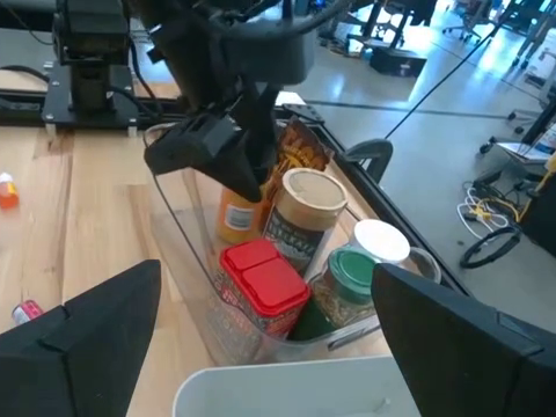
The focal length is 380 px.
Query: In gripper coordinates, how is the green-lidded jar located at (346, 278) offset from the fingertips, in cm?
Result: 6.2 to the right; 7.6 down; 12.6 forward
